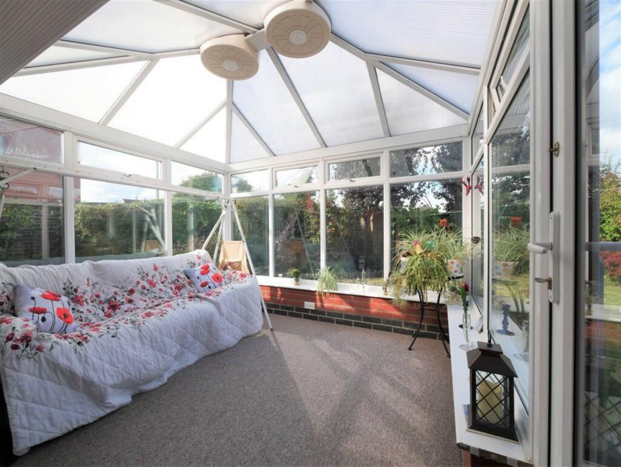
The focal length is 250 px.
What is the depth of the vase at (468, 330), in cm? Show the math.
Endpoints: (466, 310), (468, 350)
True size ≈ 25.0 cm
Size in pixels = √((468 − 466)² + (350 − 310)²) = 40 px
Distance from the camera = focal length × true size / size in pixels = 250 × 25.0 / 40 = 156.2 cm
